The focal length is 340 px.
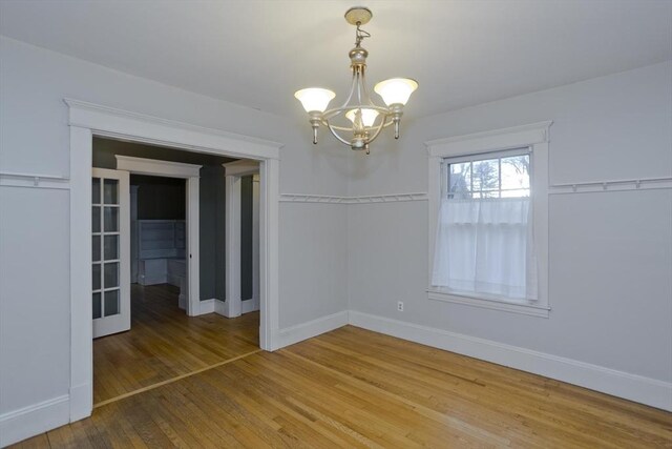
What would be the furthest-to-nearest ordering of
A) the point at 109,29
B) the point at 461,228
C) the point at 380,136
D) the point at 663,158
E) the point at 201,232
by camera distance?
the point at 201,232, the point at 380,136, the point at 461,228, the point at 663,158, the point at 109,29

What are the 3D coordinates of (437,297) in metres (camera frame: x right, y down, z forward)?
(1.15, 0.82, 3.81)

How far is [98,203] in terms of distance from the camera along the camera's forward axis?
13.5ft

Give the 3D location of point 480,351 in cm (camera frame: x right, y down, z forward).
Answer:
(151, 132, 351)

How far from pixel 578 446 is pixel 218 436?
235cm

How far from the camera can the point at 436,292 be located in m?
3.82

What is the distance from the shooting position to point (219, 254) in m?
5.24

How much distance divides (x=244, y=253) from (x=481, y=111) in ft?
12.2

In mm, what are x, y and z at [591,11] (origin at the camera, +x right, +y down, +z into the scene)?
(1477, -1231, 1942)

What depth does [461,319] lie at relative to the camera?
12.0ft

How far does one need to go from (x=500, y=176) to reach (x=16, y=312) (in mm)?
4139

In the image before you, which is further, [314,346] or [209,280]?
[209,280]

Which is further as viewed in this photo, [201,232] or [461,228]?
[201,232]

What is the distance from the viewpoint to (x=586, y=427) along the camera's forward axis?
2.35 metres

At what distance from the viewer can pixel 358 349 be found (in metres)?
3.78

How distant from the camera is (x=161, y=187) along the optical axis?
830cm

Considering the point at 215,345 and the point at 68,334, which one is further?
the point at 215,345

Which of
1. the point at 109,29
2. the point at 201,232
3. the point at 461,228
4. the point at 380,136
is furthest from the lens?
the point at 201,232

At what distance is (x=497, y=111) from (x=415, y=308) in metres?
2.32

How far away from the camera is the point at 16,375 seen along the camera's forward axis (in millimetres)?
2232

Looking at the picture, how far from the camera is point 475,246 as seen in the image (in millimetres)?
3549

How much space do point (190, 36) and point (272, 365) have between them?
9.55 ft

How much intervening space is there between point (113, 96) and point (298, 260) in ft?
7.84
